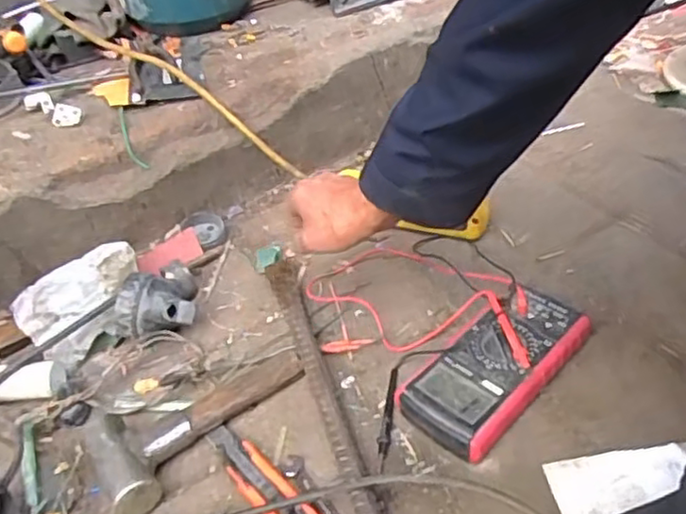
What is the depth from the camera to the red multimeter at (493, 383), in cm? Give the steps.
Opposite edges: (555, 298), (431, 439)
Actual span across the line of sight ≈ 16.9 cm
Span in pixels = sqrt((555 - 431)^2 + (439 - 298)^2) = 188 px
Focal length ≈ 660 px
Distance from the camera = focal length * actual span / span in pixels = 660 * 16.9 / 188 = 59.3 cm
